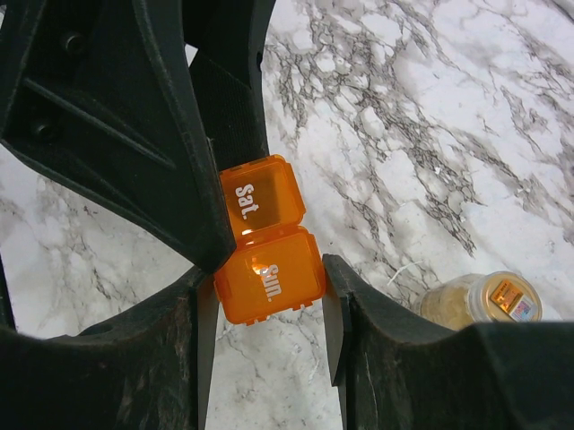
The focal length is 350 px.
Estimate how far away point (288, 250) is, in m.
0.13
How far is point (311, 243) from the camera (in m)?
0.13
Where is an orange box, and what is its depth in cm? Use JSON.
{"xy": [272, 277], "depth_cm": 12.8}
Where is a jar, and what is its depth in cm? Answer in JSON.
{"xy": [500, 296], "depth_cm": 21.2}
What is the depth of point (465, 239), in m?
0.33
